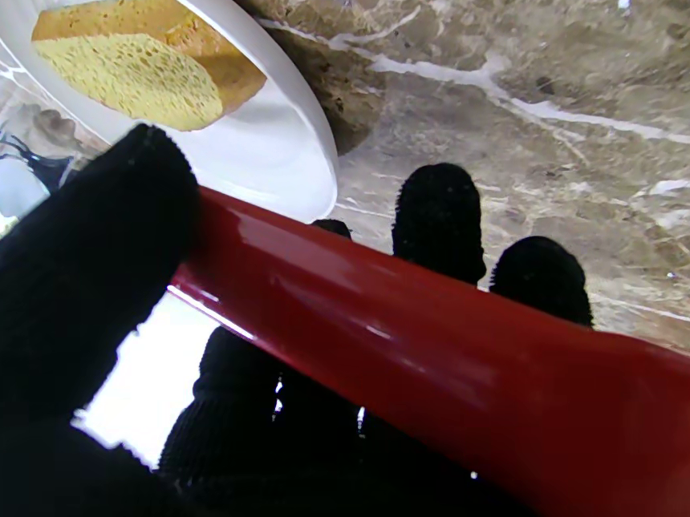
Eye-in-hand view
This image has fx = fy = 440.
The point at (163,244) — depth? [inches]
Around 2.9 inches
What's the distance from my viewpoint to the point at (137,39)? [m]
Around 0.220 meters
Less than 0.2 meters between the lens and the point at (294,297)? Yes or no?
Yes
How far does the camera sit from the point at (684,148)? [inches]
Around 8.0 inches
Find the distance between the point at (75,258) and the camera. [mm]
Around 60 millimeters
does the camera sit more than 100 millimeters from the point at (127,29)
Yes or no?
Yes
